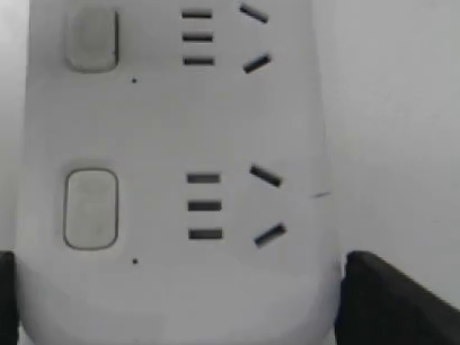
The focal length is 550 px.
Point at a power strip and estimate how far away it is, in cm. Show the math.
Position in the image: (175, 233)
Edge pixels: (25, 142), (324, 142)
Size in pixels = 324 − 25 = 299 px
Actual size ≈ 7.0 cm
Distance from the camera = focal length × actual size / size in pixels = 550 × 7.0 / 299 = 12.9 cm
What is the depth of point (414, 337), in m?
0.091
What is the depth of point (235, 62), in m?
0.137
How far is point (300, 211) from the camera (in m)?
0.126
